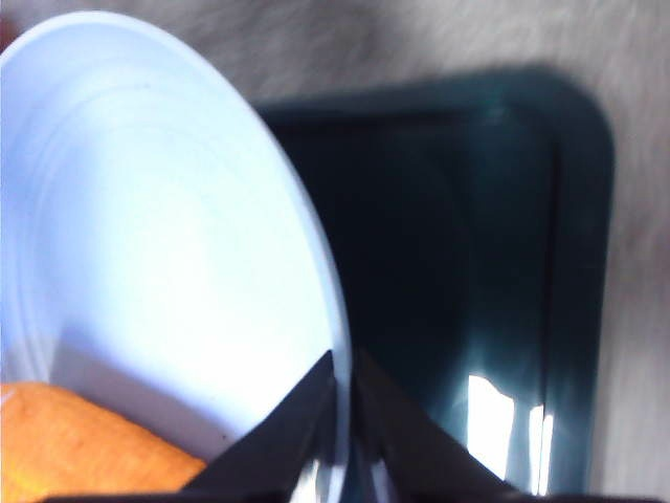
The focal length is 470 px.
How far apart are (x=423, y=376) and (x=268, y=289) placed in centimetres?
5.6

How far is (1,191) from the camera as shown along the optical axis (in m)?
0.19

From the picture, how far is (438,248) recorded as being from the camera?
0.14m

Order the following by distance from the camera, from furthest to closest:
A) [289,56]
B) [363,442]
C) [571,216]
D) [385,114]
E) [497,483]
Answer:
[289,56] → [385,114] → [571,216] → [363,442] → [497,483]

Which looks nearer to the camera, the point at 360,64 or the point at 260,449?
the point at 260,449

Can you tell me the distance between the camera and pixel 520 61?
13.2cm

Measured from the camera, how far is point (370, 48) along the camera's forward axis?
15.7 cm

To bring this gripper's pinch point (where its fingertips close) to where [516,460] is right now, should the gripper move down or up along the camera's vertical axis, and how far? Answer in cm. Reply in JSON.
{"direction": "down", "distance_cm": 3.1}

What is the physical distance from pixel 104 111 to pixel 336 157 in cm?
8.2

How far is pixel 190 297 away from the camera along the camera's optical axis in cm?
16.3

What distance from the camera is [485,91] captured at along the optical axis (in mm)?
135

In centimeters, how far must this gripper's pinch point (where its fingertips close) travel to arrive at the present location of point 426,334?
3.6

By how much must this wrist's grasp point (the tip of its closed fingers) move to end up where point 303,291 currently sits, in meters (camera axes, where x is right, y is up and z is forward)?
(-0.012, 0.018, 0.010)

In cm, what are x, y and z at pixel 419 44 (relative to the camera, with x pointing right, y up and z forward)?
(2.4, 6.4, 14.9)

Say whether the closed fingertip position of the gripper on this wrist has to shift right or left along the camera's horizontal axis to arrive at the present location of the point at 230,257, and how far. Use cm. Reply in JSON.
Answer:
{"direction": "left", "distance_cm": 3.7}

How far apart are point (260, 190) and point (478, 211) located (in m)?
0.06

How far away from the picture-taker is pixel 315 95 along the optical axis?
16.8 cm

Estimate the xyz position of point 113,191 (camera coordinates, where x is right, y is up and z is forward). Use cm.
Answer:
(-8.4, 2.2, 17.3)

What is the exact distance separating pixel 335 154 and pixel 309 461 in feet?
0.36

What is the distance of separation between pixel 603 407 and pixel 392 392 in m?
0.07

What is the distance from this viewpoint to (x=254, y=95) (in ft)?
0.60

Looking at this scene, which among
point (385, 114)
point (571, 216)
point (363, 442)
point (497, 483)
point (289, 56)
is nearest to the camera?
point (497, 483)

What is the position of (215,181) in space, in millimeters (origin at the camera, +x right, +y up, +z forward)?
(-40, 21, 148)

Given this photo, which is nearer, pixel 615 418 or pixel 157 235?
pixel 615 418

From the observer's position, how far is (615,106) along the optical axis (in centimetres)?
12.1

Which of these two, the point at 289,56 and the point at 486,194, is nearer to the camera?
the point at 486,194
